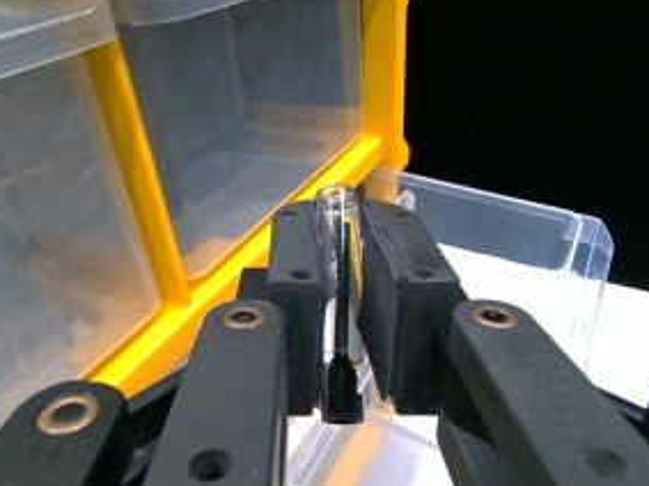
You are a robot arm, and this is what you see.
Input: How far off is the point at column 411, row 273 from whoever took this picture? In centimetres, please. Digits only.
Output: 8.1
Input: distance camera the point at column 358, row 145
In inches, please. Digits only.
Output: 8.4
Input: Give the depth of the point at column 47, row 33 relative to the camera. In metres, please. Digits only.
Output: 0.088
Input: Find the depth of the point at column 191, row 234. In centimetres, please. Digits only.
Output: 13.5
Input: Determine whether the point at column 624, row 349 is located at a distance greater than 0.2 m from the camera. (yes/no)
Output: yes
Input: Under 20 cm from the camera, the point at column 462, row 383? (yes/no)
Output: yes
